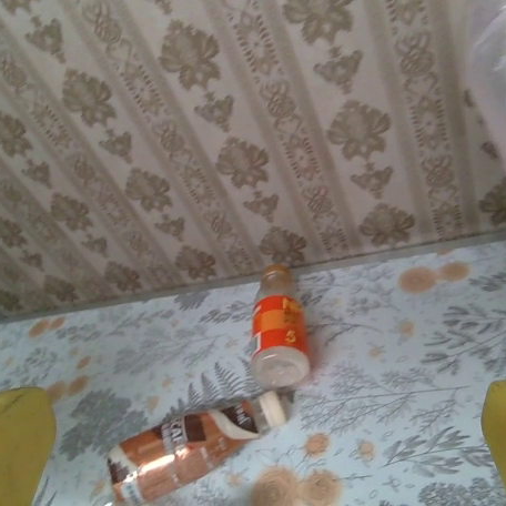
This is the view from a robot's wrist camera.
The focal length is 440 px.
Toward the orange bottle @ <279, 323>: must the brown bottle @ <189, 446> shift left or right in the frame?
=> right
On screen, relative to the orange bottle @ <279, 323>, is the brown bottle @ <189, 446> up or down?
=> down
